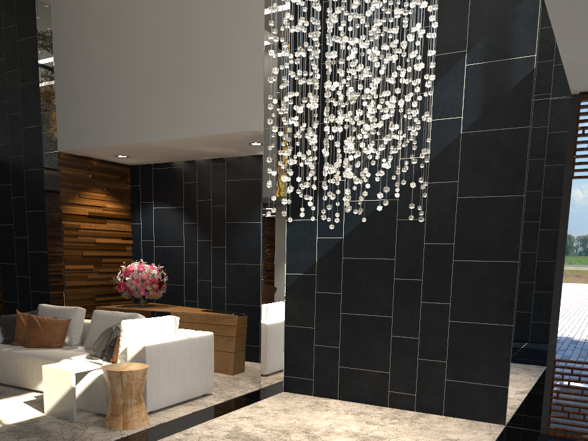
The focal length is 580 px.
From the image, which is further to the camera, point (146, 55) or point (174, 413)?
point (146, 55)

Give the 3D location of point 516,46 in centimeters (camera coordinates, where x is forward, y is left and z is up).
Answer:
(526, -185, 140)

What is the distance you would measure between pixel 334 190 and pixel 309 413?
2229mm

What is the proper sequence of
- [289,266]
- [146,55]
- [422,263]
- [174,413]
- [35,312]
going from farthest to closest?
[146,55]
[35,312]
[289,266]
[422,263]
[174,413]

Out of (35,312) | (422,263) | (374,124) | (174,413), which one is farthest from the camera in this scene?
(35,312)

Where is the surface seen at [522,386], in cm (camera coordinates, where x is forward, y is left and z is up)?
(496, -203, -145)

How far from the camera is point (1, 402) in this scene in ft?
17.8

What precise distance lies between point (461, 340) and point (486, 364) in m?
0.31

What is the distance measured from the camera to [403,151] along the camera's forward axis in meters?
5.67

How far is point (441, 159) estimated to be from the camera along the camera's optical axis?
5489 mm

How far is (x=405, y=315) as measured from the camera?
18.1ft

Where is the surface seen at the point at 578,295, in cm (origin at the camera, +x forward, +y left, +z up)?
(482, -237, -62)

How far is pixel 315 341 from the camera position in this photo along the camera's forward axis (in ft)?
19.6

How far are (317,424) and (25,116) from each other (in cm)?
606

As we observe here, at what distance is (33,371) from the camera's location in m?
5.84

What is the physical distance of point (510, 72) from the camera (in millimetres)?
5262

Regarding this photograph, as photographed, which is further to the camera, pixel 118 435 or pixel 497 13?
pixel 497 13

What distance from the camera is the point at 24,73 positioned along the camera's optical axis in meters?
8.34

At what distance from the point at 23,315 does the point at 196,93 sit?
3183 millimetres

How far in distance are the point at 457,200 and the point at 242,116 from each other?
8.28 ft

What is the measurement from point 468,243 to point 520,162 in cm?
78

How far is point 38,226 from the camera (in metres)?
8.16

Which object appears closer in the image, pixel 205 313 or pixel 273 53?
pixel 273 53
